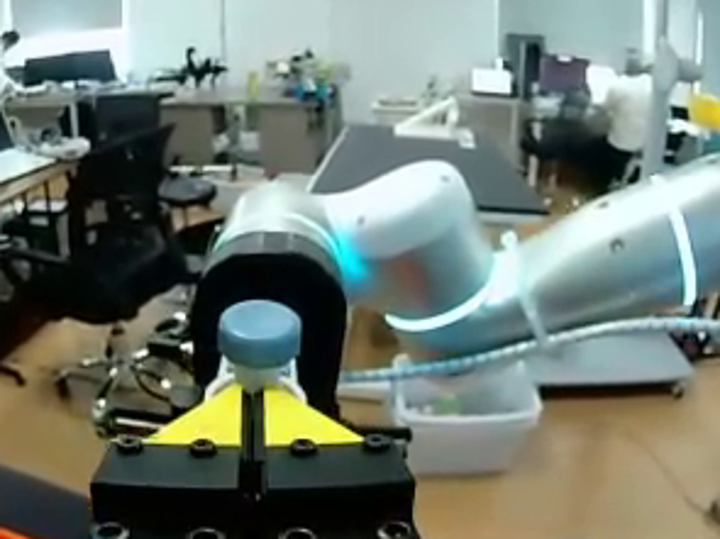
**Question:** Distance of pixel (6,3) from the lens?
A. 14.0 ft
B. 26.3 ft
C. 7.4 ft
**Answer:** A. 14.0 ft

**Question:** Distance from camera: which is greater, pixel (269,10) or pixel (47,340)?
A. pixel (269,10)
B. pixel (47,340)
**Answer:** A. pixel (269,10)

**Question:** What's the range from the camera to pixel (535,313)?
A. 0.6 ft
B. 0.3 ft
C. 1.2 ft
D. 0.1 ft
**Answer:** C. 1.2 ft

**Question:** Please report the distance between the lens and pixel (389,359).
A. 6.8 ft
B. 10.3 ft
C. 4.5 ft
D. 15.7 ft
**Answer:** A. 6.8 ft

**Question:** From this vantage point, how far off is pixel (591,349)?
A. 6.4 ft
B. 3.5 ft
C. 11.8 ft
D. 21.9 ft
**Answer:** A. 6.4 ft

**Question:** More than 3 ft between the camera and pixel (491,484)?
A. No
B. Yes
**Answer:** B. Yes

